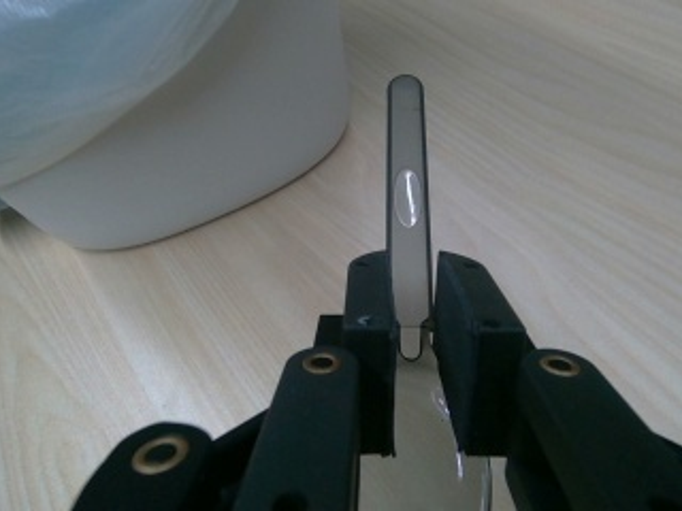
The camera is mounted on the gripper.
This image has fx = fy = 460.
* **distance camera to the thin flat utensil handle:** 11.1cm
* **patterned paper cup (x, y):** no patterned paper cup in this image
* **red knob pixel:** no red knob in this image
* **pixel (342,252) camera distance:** 21.7cm
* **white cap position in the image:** not found
